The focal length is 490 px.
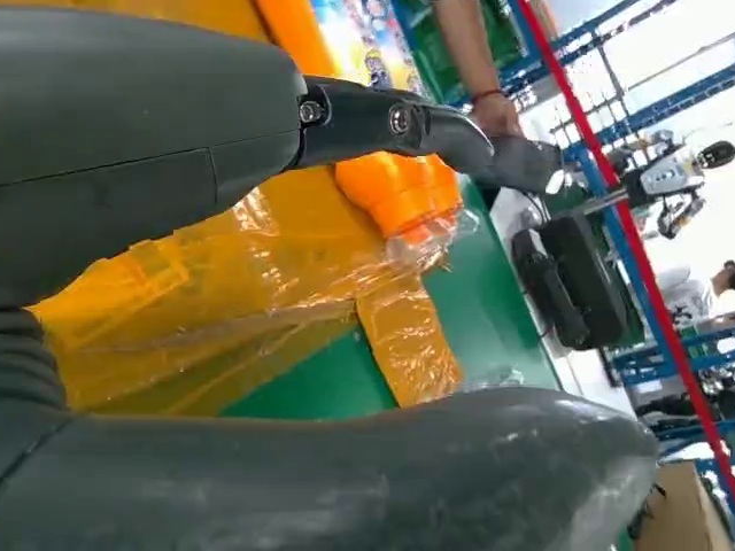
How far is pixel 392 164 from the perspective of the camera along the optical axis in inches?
15.19

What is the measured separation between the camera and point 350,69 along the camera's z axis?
0.369 m

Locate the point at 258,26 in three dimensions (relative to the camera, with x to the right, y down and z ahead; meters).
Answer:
(-0.087, -0.201, 0.396)

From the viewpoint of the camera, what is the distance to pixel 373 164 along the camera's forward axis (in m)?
0.385

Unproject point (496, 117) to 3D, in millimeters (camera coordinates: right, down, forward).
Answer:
(235, -288, 894)

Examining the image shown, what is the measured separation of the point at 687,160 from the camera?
332.8 centimetres

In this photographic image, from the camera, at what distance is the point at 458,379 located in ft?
1.555

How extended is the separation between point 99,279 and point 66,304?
19mm

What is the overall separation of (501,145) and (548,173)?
101 mm

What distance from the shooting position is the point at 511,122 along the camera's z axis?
902 mm

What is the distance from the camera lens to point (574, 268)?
2.768 feet

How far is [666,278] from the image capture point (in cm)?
286.3

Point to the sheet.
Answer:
[254, 300]
